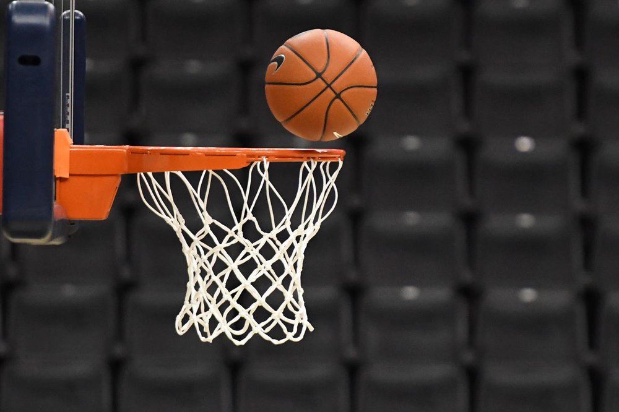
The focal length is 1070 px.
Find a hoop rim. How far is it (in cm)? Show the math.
Location: (111, 164)
Edges: (56, 179), (343, 151)
Span in the image = sqrt((343 - 56)^2 + (179 - 151)^2) = 288 px
True span ≈ 60.6 cm
Depth = focal length * true span / span in the image = 1070 * 60.6 / 288 = 225.1 cm
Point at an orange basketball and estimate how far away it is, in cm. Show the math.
Location: (321, 85)
Edges: (267, 72), (376, 97)
Span in the image = sqrt((376 - 267)^2 + (97 - 72)^2) = 112 px
True span ≈ 24.1 cm
Depth = focal length * true span / span in the image = 1070 * 24.1 / 112 = 230.2 cm
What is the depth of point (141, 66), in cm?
311.3
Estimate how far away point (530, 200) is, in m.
3.10
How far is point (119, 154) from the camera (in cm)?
226.4
